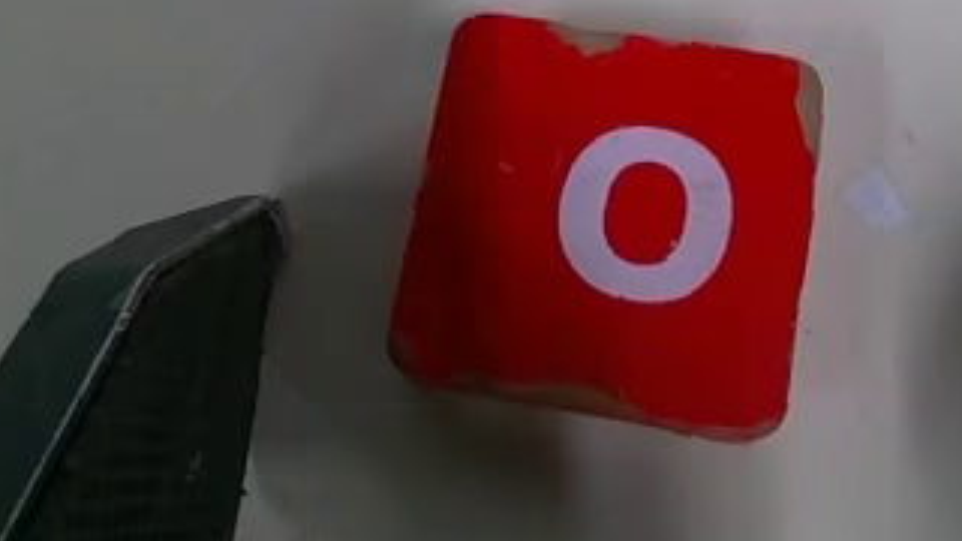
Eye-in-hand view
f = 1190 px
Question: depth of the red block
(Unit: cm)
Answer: 9.5 centimetres

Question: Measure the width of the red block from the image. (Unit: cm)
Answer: 3.1 centimetres

